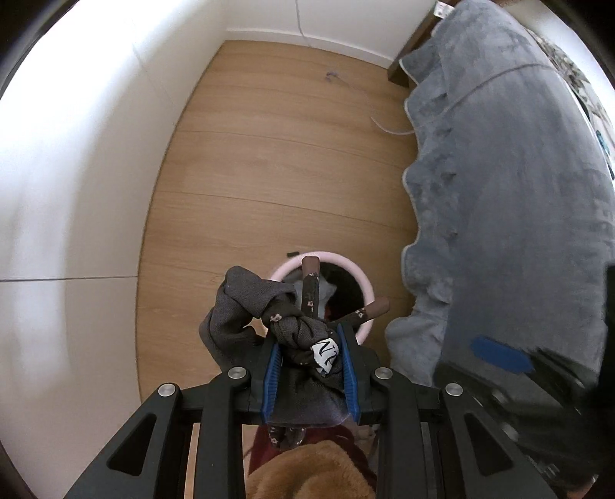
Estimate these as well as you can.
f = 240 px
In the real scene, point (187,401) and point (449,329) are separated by 34cm, point to point.
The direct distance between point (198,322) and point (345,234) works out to 40cm.
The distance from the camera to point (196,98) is 49cm.
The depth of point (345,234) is 55cm.
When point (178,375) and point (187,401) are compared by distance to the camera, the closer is point (187,401).
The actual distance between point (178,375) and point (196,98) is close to 75cm.
